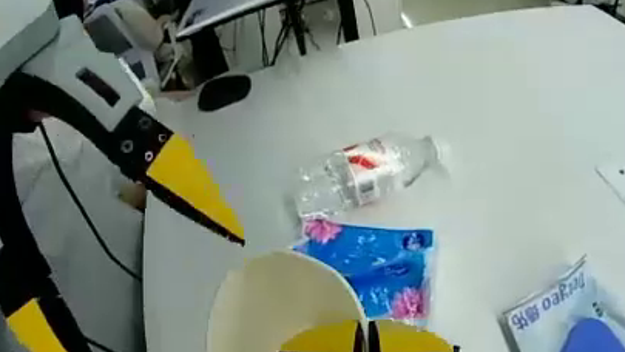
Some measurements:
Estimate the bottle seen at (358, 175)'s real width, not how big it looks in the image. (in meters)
Just about 0.059 meters.
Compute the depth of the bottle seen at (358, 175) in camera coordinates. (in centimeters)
Estimated at 31.2 centimeters.
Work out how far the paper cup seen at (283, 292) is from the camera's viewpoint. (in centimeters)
It's roughly 12.5 centimeters from the lens.
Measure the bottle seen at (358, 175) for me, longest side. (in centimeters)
About 15.7 centimeters.
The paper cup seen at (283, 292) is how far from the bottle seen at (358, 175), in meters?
Around 0.195 meters, point to point.
